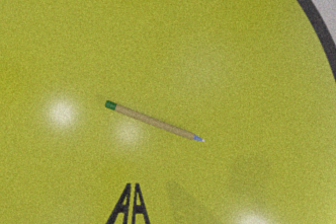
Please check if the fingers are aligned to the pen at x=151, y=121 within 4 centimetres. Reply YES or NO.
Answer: YES
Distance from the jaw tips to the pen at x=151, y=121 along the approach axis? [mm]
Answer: 105 millimetres
